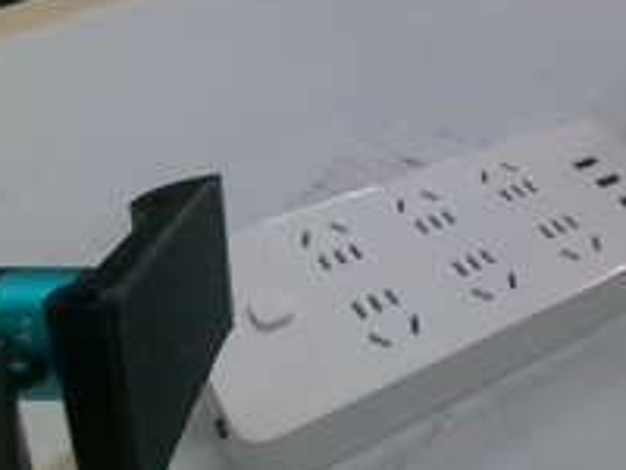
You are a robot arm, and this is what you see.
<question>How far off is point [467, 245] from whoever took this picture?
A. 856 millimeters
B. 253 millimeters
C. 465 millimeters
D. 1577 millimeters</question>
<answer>B.</answer>
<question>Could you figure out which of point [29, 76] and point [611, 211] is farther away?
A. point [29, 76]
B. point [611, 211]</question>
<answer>A.</answer>
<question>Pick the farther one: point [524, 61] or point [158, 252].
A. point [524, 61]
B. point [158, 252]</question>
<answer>A.</answer>
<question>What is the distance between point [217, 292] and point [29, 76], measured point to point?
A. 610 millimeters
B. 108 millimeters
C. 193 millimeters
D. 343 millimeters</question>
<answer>D.</answer>
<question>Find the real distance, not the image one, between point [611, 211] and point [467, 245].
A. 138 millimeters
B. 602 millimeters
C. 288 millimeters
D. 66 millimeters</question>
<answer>D.</answer>
